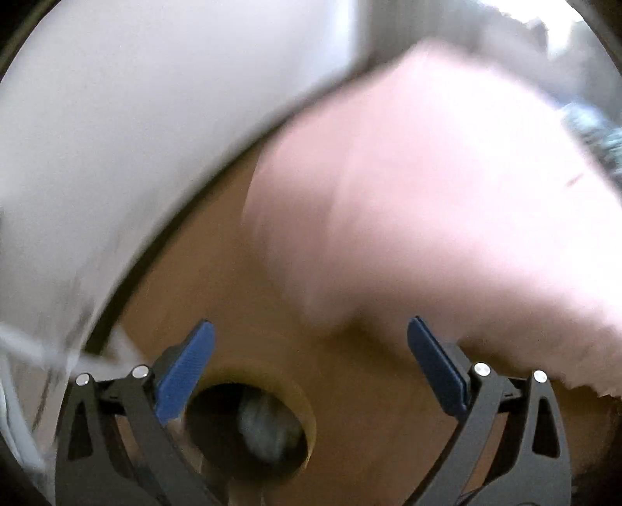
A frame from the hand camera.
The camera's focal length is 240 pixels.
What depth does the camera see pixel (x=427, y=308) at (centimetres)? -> 25.3
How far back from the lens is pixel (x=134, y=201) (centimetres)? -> 60.3
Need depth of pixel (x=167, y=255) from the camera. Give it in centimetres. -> 78.2
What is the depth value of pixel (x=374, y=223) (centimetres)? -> 24.9
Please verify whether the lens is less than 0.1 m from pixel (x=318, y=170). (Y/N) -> N.
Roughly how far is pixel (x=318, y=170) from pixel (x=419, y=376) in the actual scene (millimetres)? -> 538
